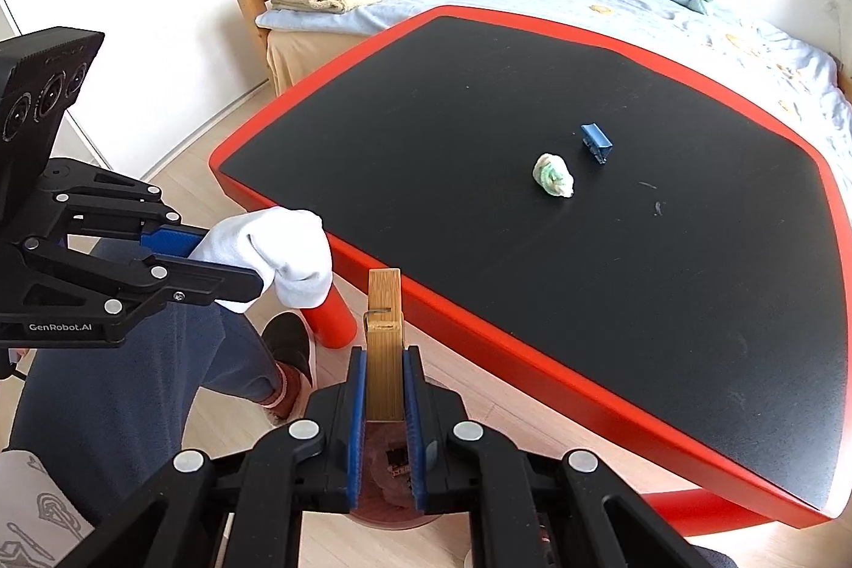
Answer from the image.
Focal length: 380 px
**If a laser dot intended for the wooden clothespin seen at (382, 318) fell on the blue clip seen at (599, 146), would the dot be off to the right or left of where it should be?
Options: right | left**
right

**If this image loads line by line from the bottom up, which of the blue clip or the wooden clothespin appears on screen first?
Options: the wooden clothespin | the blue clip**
the wooden clothespin

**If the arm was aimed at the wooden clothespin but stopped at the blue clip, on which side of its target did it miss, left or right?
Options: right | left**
right

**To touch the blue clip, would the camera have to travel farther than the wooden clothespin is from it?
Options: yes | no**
yes

